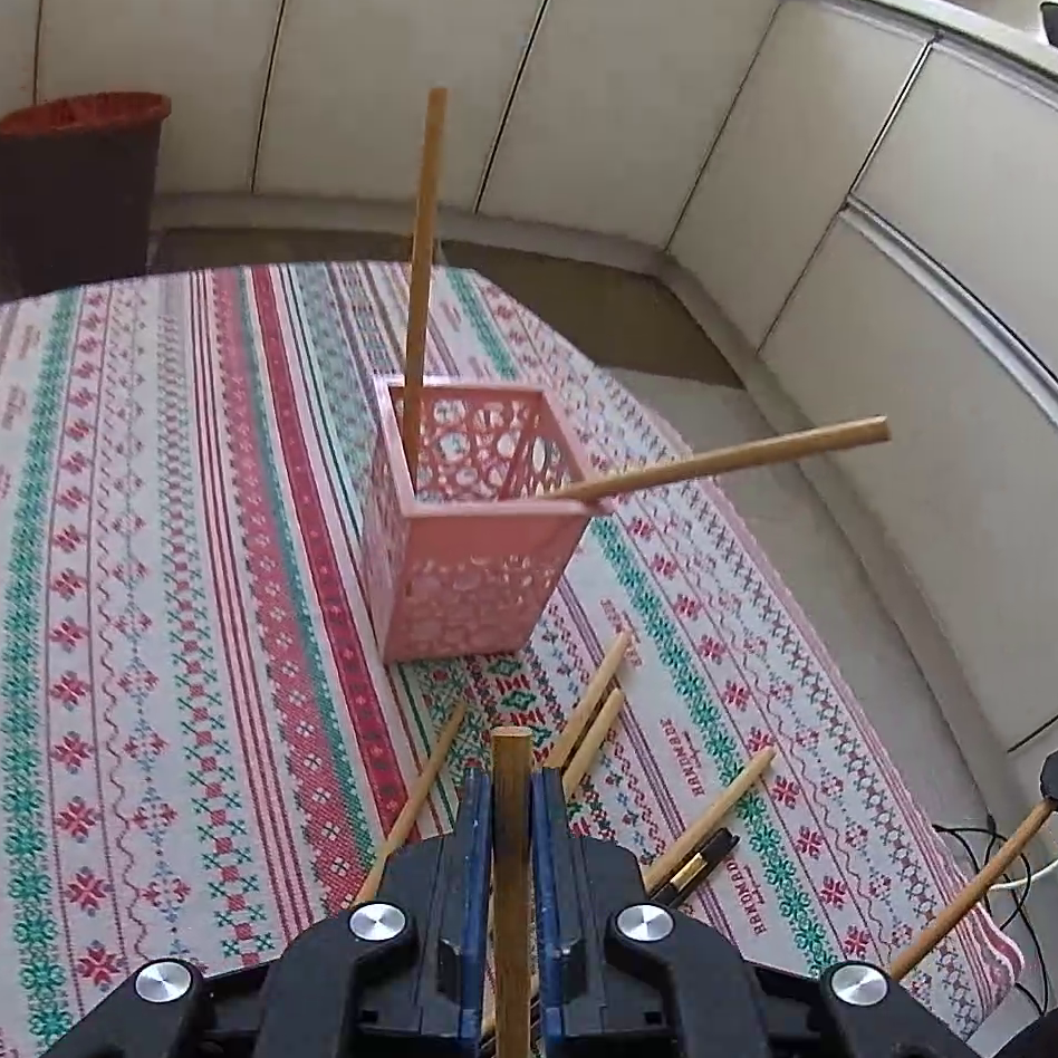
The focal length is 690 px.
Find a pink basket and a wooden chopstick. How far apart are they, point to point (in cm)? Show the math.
Pink basket: at (463, 564), depth: about 25.1 cm
Wooden chopstick: at (637, 478), depth: about 22.6 cm
Difference across the image: about 6.6 cm
Depth difference = 25.1 - 22.6 = 2.5 cm
Straight-line distance = sqrt(difference across the image^2 + depth difference^2) = sqrt(6.6^2 + 2.5^2) = 7.1 cm
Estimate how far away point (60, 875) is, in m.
0.201
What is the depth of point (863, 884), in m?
0.295
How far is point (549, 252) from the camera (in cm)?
120.2
